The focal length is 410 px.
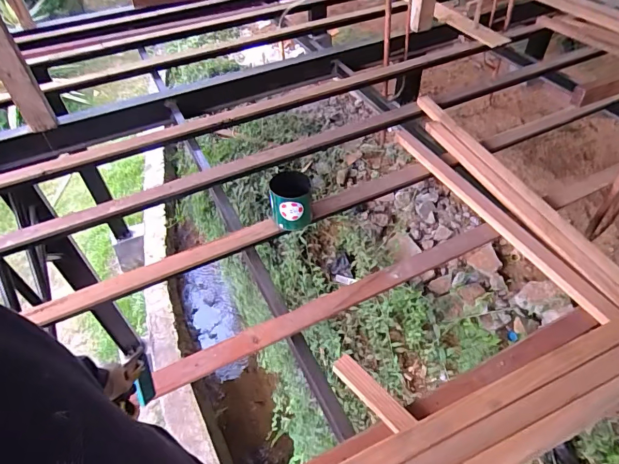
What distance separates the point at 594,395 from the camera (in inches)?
50.55

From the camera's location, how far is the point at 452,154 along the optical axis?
88.31 inches

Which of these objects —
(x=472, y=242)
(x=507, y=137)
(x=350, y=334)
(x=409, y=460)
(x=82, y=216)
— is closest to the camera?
(x=409, y=460)

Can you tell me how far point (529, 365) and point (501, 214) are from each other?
833 millimetres

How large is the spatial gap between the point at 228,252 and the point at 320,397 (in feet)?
2.57

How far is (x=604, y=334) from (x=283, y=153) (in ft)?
5.40

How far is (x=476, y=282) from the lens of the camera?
9.026 feet

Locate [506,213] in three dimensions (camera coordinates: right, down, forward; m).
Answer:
(0.946, -0.091, 1.970)

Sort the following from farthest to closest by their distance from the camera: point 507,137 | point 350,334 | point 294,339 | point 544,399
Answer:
point 350,334
point 507,137
point 294,339
point 544,399

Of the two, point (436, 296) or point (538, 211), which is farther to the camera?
point (436, 296)

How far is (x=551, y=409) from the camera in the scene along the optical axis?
124.9 cm

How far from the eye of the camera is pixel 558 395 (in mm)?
1277

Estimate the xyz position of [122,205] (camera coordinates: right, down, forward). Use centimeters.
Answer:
(-97.6, -13.9, 214.5)

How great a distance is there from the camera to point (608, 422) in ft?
7.19

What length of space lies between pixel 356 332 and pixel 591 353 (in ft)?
5.01

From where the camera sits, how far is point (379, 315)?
8.904ft

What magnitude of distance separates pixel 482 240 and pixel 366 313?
3.521 feet

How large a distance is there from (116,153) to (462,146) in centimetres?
213.9

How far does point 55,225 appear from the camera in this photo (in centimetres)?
208.0

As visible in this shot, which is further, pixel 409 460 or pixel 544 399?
pixel 544 399

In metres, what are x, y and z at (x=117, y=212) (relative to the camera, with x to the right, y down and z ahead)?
(-1.021, -0.103, 2.183)

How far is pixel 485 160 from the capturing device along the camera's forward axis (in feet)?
7.14

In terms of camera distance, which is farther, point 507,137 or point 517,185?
point 507,137
